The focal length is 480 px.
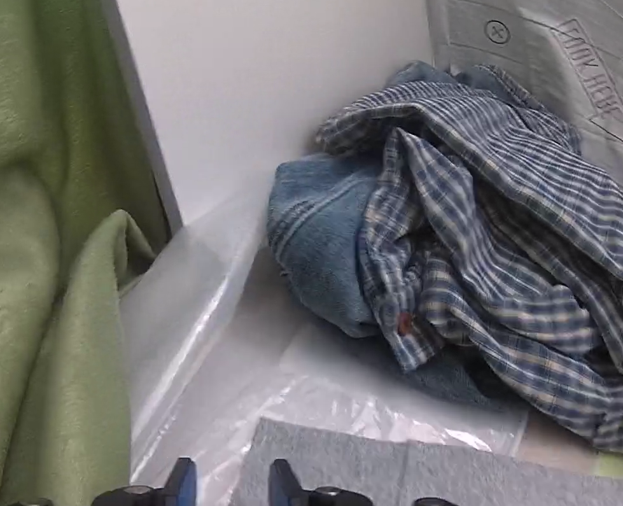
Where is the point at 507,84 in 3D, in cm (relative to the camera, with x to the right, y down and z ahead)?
(22.0, -19.5, 48.0)

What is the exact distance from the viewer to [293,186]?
27.8cm

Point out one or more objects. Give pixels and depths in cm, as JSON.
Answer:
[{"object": "plaid shirt", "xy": [518, 277], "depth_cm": 25.9}, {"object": "sleeve", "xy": [509, 496], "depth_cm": 21.1}]

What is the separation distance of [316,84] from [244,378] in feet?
0.715

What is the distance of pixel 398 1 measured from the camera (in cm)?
41.6

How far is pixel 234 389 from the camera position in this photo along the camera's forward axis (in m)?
0.256

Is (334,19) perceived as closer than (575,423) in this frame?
No

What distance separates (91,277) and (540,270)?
0.809ft

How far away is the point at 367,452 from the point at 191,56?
232 millimetres

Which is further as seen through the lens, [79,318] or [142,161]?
[142,161]

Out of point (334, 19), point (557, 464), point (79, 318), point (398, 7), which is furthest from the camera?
point (398, 7)

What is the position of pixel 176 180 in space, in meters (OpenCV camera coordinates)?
(-0.073, -0.042, 0.259)

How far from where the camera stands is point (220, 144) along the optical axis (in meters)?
0.279

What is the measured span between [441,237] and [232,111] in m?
0.141

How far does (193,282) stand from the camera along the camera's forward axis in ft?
0.818

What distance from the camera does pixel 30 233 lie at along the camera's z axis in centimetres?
25.3

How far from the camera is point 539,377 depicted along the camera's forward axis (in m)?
0.233

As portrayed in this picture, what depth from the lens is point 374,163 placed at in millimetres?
311
